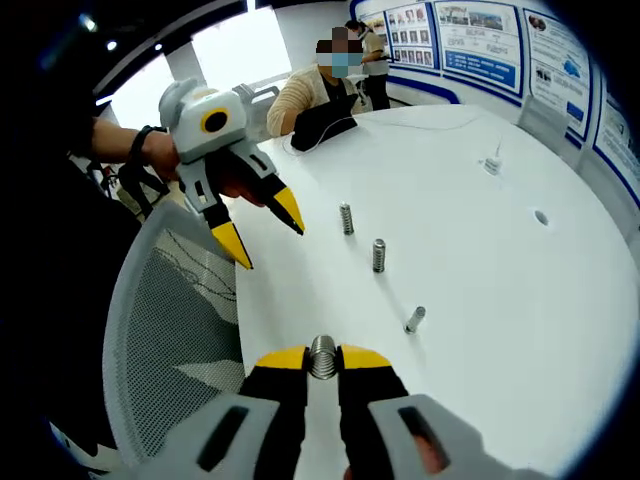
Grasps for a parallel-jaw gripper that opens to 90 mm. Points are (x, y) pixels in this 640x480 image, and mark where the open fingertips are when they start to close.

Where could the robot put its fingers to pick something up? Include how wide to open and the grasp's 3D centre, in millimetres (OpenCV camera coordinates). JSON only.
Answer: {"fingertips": [[335, 222], [358, 218]], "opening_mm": 35, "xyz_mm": [34, -41, 310]}

